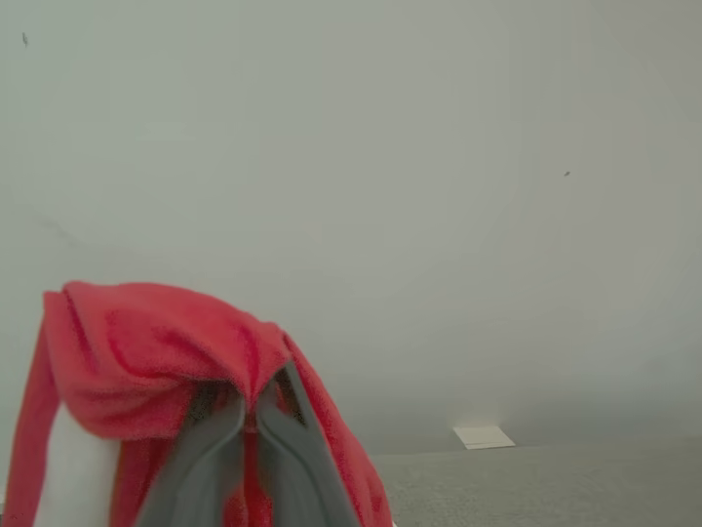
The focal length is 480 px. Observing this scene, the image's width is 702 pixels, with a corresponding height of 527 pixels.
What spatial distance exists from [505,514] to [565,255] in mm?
330

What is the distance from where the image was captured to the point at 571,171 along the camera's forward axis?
1.715ft

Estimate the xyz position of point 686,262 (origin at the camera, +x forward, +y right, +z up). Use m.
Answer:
(0.619, 0.380, -0.001)

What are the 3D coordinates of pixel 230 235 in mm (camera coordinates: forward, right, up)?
(446, -114, 27)

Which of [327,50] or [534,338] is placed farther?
[534,338]

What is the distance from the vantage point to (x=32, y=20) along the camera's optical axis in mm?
334

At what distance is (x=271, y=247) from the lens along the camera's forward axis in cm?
46.3

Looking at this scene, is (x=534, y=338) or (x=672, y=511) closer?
(x=672, y=511)

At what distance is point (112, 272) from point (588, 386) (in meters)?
0.608

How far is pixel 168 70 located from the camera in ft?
1.239

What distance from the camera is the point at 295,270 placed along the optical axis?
481mm

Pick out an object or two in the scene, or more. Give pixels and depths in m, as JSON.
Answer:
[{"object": "plain white wall", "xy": [318, 131], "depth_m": 0.434}]

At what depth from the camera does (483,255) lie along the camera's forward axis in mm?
536

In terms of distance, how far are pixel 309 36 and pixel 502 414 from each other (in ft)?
1.671

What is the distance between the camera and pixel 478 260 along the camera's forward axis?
53.6cm

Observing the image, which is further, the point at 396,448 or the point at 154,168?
the point at 396,448

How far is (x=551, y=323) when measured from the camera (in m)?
0.603

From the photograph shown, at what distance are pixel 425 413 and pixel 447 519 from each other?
0.318 m
